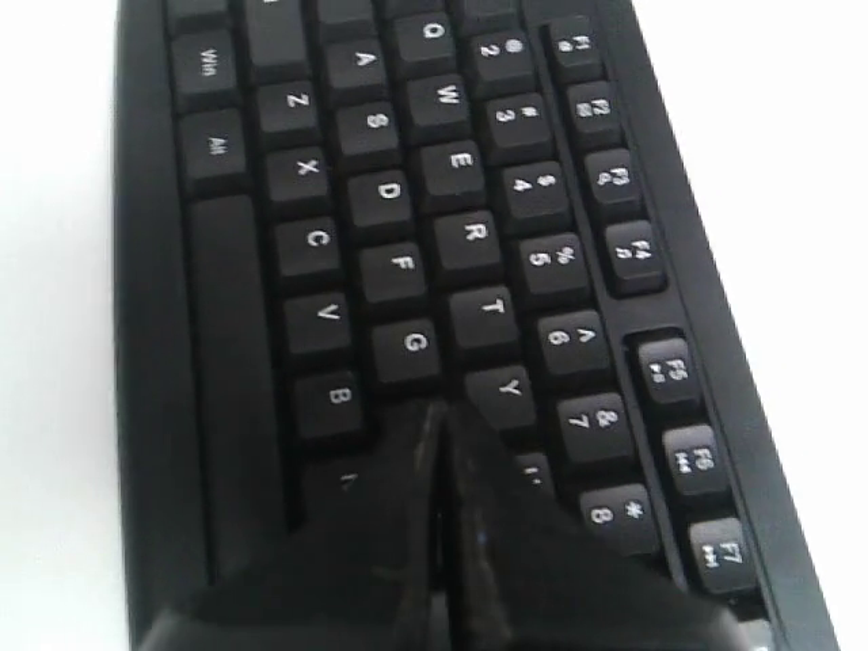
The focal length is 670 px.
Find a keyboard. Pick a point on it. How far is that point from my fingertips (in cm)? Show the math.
Where the fingertips would meet: pixel (441, 487), depth ≈ 12.0 cm
Keyboard: pixel (395, 204), depth ≈ 16.2 cm
Forward = object depth - fingertip depth = 16.2 - 12.0 = 4.2 cm
Right of the fingertips ≈ -1.1 cm
Down from the fingertips ≈ -5.7 cm
Total distance = √(forward² + right² + down²) = √(4.2² + (-1.1)² + (-5.7)²) = 7.2 cm
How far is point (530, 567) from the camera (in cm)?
6.5
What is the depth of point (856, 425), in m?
0.164
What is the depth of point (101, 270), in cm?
17.6
